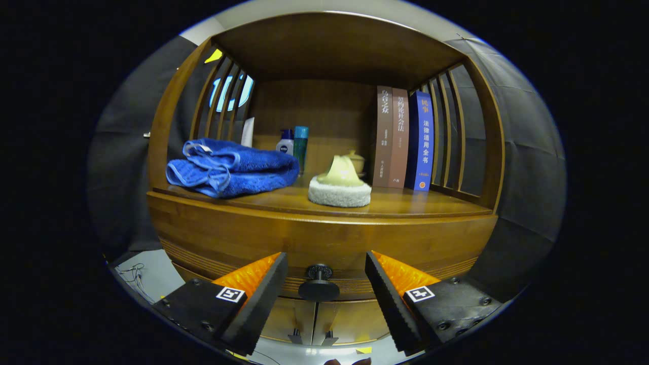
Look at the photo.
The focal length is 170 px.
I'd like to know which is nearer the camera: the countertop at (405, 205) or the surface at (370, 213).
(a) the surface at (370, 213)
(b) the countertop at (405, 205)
(a)

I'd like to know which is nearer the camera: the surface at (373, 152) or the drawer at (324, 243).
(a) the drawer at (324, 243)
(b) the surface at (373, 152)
(a)

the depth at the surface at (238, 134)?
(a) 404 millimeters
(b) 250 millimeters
(a)

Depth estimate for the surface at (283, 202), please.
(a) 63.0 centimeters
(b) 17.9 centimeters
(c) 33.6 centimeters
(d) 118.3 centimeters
(b)

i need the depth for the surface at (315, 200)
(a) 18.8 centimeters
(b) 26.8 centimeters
(a)

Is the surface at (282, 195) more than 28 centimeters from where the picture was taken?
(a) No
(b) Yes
(a)

